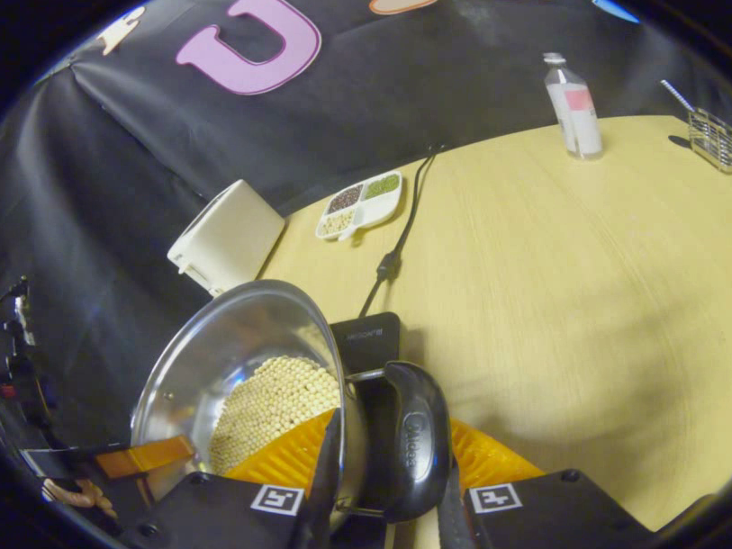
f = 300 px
Question: How far is the spot at pixel (448,242) from me, looking through this camera? Roughly is fine. Tell me briefly.
Answer: About 13 in from the camera.

Question: How far is the spot at pixel (283,107) from me, looking through this camera? Roughly is fine. Tell me briefly.
Answer: About 19 in from the camera.

Question: How far is the spot at pixel (439,262) from me, looking through this camera? Roughly is fine. Tell me briefly.
Answer: About 13 in from the camera.

Question: How far is the spot at pixel (212,405) from me, looking through this camera? Roughly is fine. Tell me briefly.
Answer: About 10 in from the camera.

Question: How far is the spot at pixel (173,418) from me, looking through this camera? Roughly is fine. Tell me briefly.
Answer: About 9 in from the camera.

Question: How far is the spot at pixel (476,192) from me, looking through this camera? Roughly is fine. Tell me briefly.
Answer: About 15 in from the camera.

